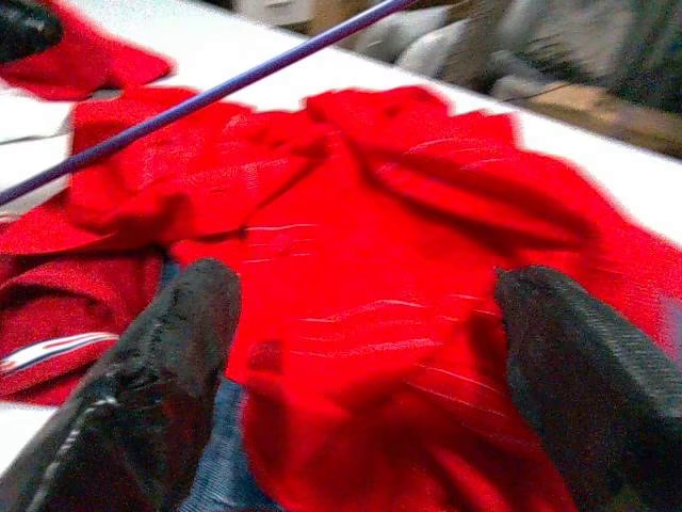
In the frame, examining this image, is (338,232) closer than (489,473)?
No

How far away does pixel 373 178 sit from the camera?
0.20 metres

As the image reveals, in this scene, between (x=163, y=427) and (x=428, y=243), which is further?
(x=428, y=243)

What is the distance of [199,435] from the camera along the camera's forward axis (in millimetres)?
71

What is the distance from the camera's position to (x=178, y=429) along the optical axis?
64 millimetres

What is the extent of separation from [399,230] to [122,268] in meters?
0.14

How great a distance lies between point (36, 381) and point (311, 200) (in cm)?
14.0

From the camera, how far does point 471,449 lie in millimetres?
114

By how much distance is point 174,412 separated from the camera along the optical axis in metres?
0.06

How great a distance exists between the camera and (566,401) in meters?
0.07

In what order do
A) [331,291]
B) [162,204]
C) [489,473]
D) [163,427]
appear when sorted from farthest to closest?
[162,204], [331,291], [489,473], [163,427]

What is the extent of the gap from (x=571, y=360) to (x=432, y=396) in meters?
0.05

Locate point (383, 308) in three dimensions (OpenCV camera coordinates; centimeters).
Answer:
(1.3, 1.7, 13.3)

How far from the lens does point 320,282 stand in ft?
0.52

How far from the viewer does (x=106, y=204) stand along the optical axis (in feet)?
0.70

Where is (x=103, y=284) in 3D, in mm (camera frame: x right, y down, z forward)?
(-112, 15, 203)

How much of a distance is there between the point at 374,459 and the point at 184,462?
6.6 centimetres

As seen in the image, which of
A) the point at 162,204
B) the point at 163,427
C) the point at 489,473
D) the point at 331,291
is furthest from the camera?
the point at 162,204

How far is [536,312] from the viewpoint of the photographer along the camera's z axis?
3.24 inches

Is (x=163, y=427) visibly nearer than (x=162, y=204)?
Yes

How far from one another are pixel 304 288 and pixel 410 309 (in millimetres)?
45

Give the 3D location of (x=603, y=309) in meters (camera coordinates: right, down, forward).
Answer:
(0.044, 0.009, 0.071)
